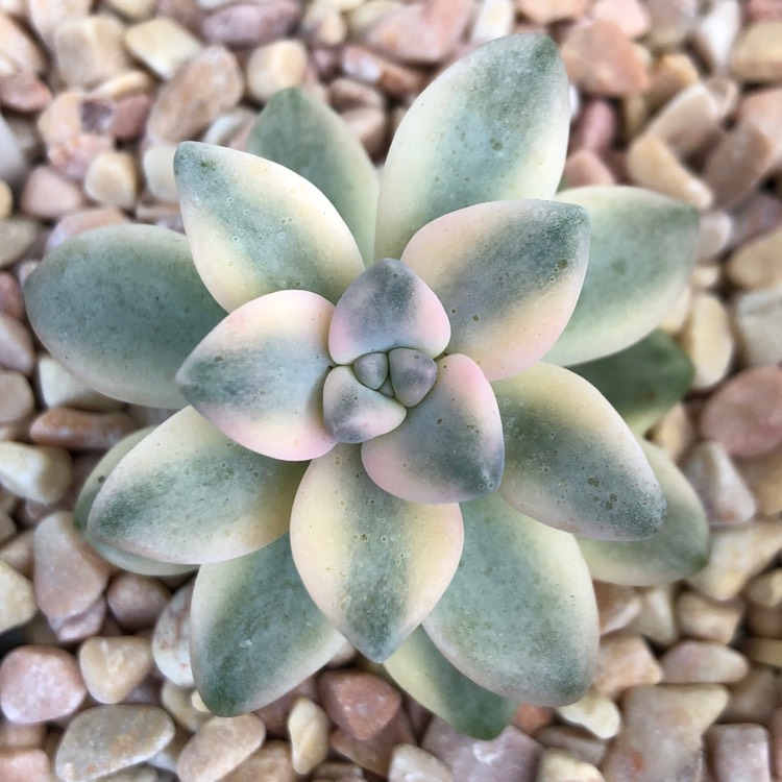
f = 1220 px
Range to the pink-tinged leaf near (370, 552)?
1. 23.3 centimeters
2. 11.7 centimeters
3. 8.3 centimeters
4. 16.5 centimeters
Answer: 4.
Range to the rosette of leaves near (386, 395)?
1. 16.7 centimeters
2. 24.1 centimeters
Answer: 1.
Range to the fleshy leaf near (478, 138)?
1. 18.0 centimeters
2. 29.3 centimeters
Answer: 1.
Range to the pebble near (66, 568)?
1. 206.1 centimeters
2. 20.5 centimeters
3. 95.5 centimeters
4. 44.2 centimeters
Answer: 2.
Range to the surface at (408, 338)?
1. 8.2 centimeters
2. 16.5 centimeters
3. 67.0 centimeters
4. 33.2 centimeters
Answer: 2.
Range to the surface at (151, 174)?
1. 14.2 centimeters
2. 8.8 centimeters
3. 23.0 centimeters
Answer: 3.
